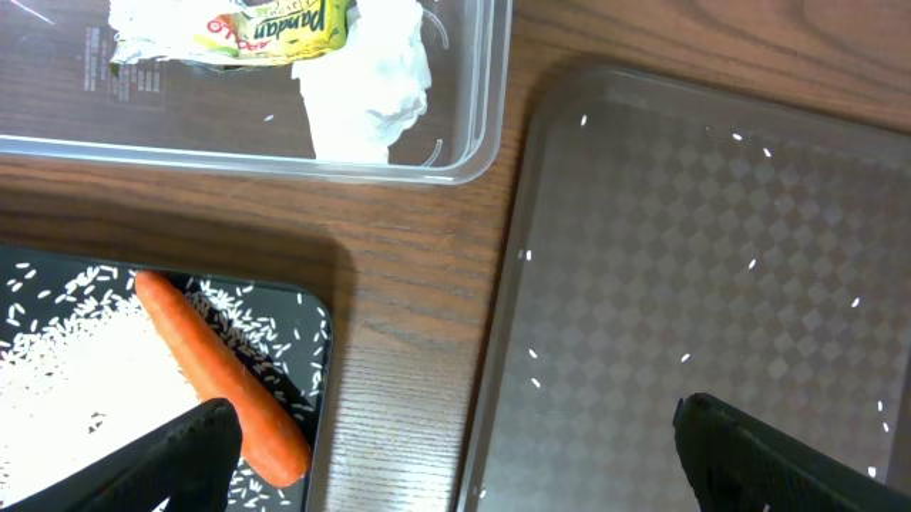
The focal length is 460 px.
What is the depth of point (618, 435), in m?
0.29
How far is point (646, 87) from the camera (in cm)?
28.3
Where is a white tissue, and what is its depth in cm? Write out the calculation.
Position in the image: (365, 83)
Edge pixels: (299, 81), (430, 81)
Apparent size = 430 - 299 = 131 px
Actual size: about 7.1 cm
Distance = focal length * actual size / apparent size = 460 * 7.1 / 131 = 24.9 cm
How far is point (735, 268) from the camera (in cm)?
29.3
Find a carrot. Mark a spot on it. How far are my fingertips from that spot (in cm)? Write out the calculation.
Where the fingertips would meet: at (454, 420), depth: about 9.5 cm
Carrot: at (276, 448), depth: about 24.6 cm
Forward = object depth - fingertip depth = 24.6 - 9.5 = 15.1 cm
Right of the fingertips: about -9.7 cm
Down from the fingertips: about 6.9 cm
Total distance = sqrt(forward^2 + right^2 + down^2) = sqrt(15.1^2 + (-9.7)^2 + 6.9^2) = 19.2 cm
